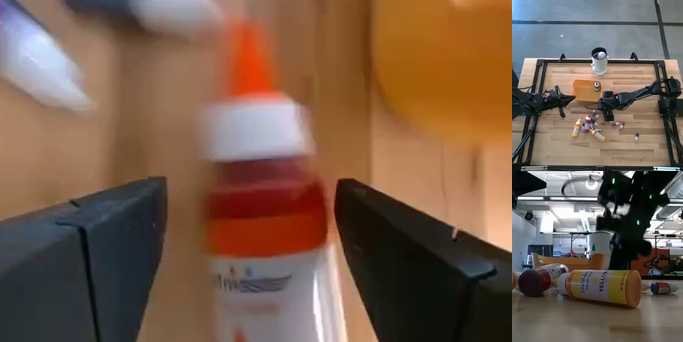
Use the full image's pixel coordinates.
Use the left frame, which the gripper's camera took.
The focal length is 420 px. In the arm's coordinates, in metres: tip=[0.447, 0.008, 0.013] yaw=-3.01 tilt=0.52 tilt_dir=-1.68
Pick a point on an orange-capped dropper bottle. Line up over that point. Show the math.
Orange-capped dropper bottle: pixel (260, 215)
Going straight down, the gripper lands at: (256, 195)
Error right in the image ≈ -0.002 m
Error up in the image ≈ -0.004 m
Image right, in the arm's axes = (cos(yaw), sin(yaw)) = (cos(-3.01), sin(-3.01)) = (-0.991, -0.131)
Image up, in the arm's axes = (-sin(yaw), cos(yaw)) = (0.131, -0.991)
Move = error right × image right + error up × image up = -0.002 × (-0.991, -0.131) + (-0.004) × (0.131, -0.991) = (0.001, 0.004) m
Target = tip + move = (0.447, 0.008) + (0.001, 0.004) = (0.448, 0.012) m
Distance to move = √(0.001² + 0.004²) = 0.004 m
Lined up before the move (within 0.02 m)? 0.004 < 0.02, so yes
